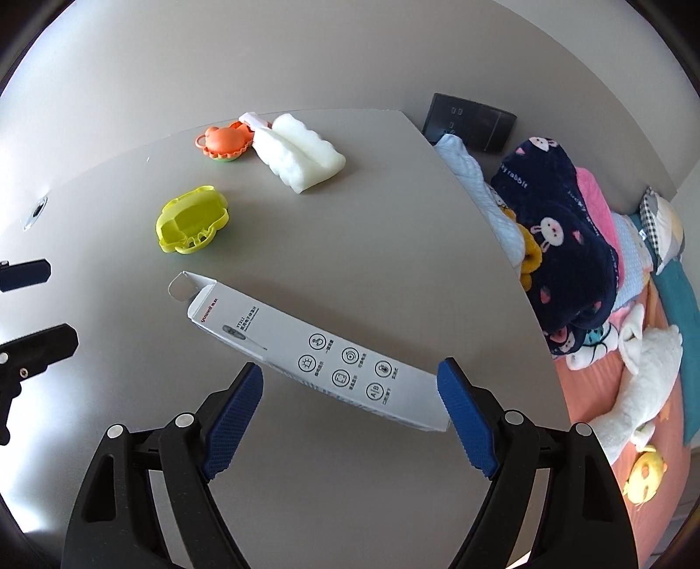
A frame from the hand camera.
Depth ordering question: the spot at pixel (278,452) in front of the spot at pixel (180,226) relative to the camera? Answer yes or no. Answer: Yes.
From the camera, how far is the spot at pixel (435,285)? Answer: Roughly 0.180 m.
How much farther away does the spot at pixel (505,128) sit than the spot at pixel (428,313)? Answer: Roughly 0.168 m.
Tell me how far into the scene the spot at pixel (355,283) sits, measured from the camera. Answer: Roughly 0.173 m.
